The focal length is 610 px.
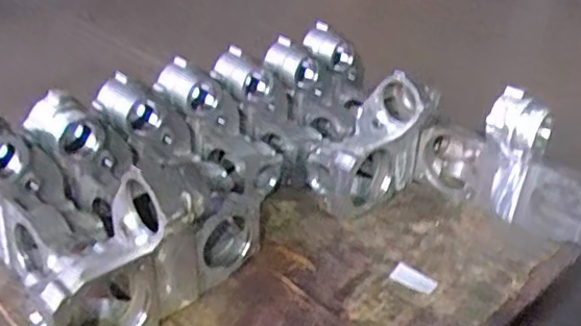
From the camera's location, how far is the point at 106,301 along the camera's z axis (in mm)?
1069

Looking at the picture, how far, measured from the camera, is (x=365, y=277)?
124.8cm

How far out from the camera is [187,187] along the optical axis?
0.98m

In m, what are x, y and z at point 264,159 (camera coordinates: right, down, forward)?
(-0.060, -0.007, 1.396)

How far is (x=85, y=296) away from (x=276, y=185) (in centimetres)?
56.4

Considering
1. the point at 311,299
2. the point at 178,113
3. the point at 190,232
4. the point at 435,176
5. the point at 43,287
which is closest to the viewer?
the point at 43,287

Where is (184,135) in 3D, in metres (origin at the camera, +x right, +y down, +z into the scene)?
(-0.237, -0.061, 1.353)

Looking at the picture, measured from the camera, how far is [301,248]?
130.2cm

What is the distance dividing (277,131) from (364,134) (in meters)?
0.23

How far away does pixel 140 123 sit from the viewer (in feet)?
4.18

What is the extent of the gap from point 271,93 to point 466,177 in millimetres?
557

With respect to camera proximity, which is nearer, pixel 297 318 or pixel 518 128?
pixel 297 318

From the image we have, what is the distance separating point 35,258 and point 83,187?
0.19 m

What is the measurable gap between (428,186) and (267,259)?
19.87 inches

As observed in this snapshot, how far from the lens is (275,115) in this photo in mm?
1556

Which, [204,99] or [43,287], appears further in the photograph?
[204,99]

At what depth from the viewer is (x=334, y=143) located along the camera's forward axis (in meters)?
1.53

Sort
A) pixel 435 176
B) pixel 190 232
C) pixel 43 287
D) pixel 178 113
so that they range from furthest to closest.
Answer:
pixel 435 176 → pixel 178 113 → pixel 190 232 → pixel 43 287

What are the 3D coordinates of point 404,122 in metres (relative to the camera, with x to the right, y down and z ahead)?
(0.278, -0.100, 1.483)

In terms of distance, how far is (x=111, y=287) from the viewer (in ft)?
3.52

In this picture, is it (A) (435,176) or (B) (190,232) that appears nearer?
(B) (190,232)

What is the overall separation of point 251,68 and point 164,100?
0.27 m

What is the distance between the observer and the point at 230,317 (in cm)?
113.4
